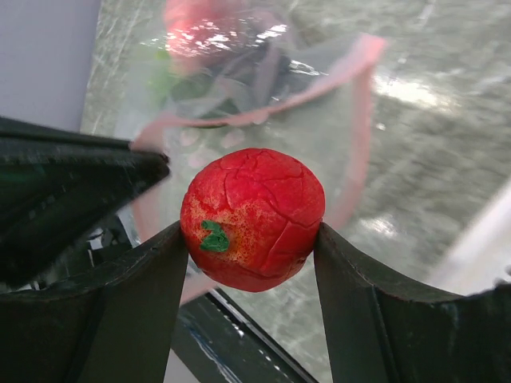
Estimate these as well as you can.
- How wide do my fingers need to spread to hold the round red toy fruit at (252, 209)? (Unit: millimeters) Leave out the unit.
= 55
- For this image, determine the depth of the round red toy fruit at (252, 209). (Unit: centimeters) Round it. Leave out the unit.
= 12
